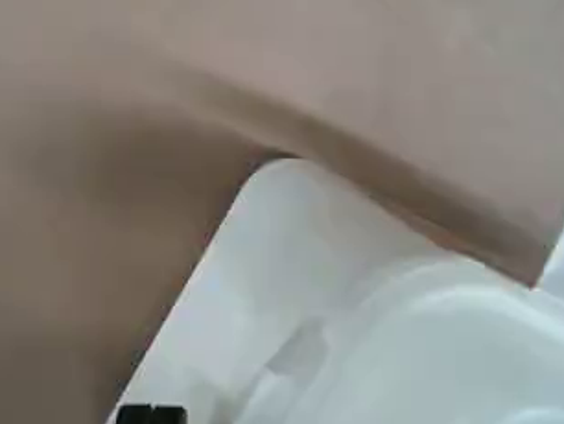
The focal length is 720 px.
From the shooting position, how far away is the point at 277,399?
140 millimetres

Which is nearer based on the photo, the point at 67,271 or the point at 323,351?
the point at 323,351

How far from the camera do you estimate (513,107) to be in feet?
0.83

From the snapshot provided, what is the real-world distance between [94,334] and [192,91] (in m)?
0.09

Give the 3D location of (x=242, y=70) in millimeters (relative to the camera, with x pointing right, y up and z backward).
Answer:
(-13, 44, -224)

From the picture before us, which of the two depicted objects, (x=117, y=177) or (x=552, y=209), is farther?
(x=552, y=209)

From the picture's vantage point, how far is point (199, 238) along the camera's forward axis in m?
0.24

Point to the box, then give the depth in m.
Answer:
[338, 314], 0.139 m

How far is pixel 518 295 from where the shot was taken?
0.449 ft

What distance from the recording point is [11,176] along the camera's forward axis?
8.45 inches

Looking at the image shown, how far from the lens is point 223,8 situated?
0.22 meters

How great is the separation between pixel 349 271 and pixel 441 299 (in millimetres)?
23

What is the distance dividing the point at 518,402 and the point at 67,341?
0.16m

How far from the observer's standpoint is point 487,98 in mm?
250

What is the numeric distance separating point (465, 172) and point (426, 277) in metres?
0.13

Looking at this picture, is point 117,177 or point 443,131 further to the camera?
point 443,131

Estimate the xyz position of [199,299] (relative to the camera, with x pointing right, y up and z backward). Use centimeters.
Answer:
(-2.6, -2.7, -22.2)

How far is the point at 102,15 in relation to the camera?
0.21 meters
